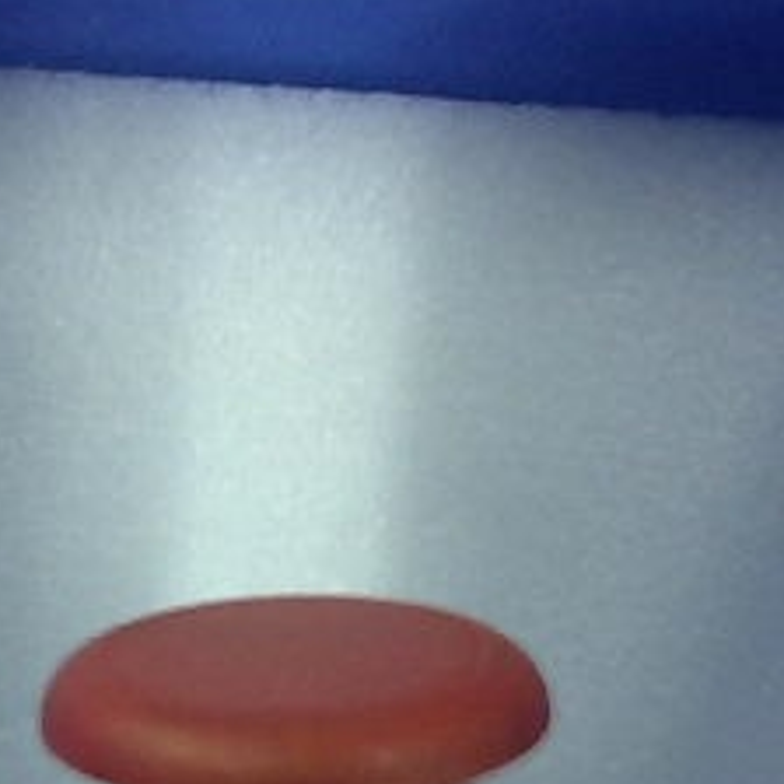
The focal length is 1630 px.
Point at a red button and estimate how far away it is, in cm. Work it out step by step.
Location: (288, 719)
Opposite edges: (43, 709), (540, 735)
Apparent size = sqrt((540 - 43)**2 + (735 - 709)**2) = 498 px
Physical size ~ 4.2 cm
Distance from the camera = focal length * physical size / apparent size = 1630 * 4.2 / 498 = 13.7 cm
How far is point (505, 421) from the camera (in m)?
0.19
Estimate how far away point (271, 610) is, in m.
0.15
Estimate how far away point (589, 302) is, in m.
0.18
